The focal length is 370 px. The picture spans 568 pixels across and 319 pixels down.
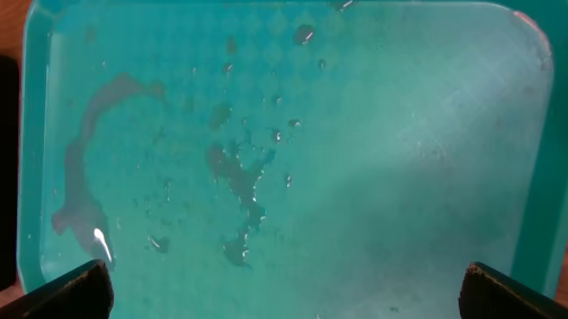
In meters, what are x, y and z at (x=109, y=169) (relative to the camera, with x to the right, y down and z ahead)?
(-0.142, 0.008, 0.298)

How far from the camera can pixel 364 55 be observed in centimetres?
18.9

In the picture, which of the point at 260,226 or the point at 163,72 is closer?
the point at 260,226

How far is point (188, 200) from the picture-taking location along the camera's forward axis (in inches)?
10.10

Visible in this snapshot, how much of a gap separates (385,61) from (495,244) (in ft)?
0.330

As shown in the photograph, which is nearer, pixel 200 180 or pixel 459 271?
pixel 459 271

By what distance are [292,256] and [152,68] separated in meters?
0.167

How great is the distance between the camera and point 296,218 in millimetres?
216

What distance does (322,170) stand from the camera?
206 mm

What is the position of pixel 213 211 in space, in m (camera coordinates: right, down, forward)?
(-0.047, 0.035, 0.246)

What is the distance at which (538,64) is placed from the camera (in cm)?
15.3

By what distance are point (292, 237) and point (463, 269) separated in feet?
0.301

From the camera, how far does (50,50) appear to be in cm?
33.1

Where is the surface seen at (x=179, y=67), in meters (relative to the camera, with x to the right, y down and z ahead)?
(-0.073, -0.064, 0.253)

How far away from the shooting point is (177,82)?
255 millimetres

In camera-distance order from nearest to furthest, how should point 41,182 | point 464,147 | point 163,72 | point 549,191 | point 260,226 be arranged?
point 549,191
point 464,147
point 260,226
point 163,72
point 41,182

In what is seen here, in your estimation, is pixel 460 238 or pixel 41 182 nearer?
pixel 460 238

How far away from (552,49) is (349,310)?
0.160 m

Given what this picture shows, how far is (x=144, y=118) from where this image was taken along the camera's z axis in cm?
27.3

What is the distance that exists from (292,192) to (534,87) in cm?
13.0

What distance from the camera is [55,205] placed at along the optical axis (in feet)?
1.120

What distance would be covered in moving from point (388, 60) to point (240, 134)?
100mm

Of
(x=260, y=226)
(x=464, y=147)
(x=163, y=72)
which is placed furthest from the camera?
(x=163, y=72)
